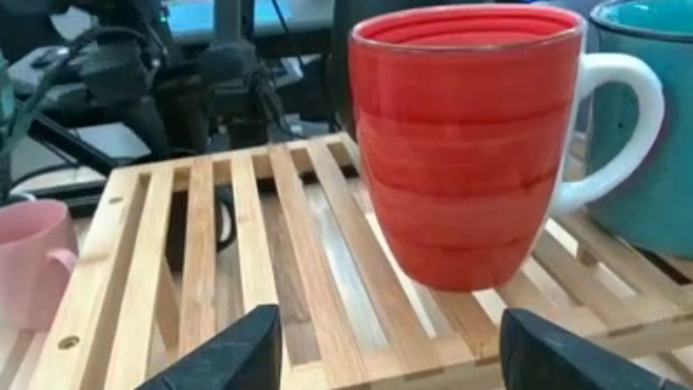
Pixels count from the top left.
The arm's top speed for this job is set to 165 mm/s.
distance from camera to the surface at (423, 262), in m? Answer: 0.239 meters
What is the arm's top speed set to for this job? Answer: The arm's top speed is set to 165 mm/s.
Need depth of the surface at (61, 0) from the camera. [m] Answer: 0.433 meters
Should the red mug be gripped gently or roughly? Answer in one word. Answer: Gently
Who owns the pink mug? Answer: Can't tell from the photo.
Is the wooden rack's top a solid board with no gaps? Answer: No, it is made of slats with gaps between them.
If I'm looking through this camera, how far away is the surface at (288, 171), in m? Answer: 0.381 meters
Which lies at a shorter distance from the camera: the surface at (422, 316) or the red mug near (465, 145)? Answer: The red mug near (465, 145)
